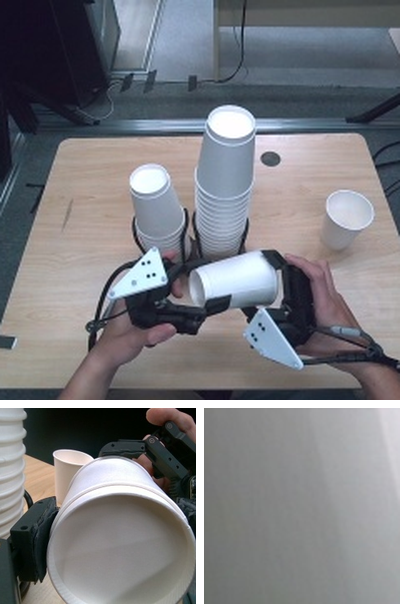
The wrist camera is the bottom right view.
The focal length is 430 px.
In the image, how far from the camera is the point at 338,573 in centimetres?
5.3

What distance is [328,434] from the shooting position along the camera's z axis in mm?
51

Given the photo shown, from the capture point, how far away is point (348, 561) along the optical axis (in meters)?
0.054

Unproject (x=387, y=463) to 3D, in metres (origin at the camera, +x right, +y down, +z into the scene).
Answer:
(0.010, -0.005, 0.057)

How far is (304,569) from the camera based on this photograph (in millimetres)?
51

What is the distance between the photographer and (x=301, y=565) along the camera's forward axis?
0.051m

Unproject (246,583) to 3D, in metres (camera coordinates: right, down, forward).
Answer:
(-0.006, 0.009, 0.050)

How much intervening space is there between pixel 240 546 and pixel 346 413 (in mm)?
20

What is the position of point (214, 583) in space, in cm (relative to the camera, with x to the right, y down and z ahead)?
(-1.0, 0.9, 4.9)

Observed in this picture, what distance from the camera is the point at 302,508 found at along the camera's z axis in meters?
0.051

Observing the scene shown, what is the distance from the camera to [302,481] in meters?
0.050

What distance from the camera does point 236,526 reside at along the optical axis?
48 millimetres

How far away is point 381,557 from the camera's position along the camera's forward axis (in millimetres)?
56
